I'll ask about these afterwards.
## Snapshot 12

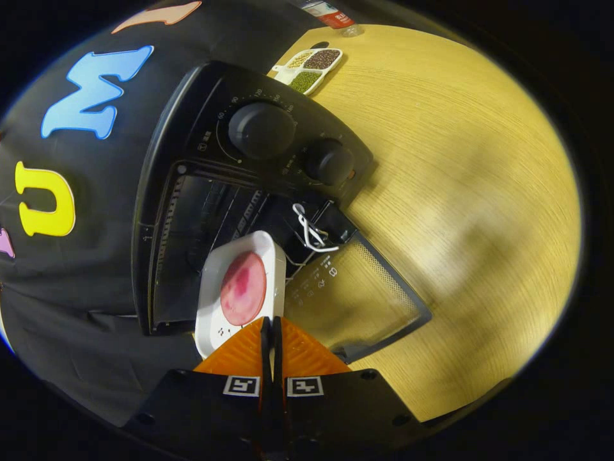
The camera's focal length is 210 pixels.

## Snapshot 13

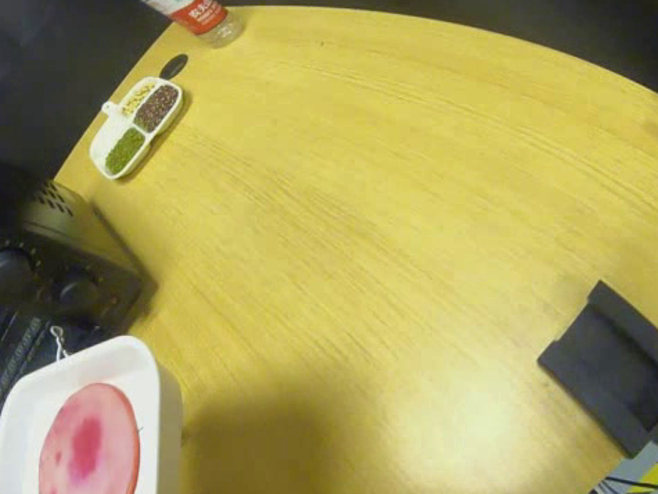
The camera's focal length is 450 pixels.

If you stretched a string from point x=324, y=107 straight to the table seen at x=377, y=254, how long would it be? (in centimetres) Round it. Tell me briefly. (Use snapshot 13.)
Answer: From point x=324, y=107 to the table seen at x=377, y=254 it is 18 cm.
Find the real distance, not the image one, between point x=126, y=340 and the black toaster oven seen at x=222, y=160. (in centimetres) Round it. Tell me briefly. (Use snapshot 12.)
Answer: The Euclidean distance from point x=126, y=340 to the black toaster oven seen at x=222, y=160 measures 95 cm.
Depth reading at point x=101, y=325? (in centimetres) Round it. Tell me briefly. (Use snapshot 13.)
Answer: The range from the camera to point x=101, y=325 is 34 cm.
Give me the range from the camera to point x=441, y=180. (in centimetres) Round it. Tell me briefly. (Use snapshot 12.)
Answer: Point x=441, y=180 is at a depth of 14 cm.
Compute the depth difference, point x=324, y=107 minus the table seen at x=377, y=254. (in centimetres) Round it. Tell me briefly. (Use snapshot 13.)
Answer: The depth of point x=324, y=107 exceeds that of the table seen at x=377, y=254 by 10 cm.
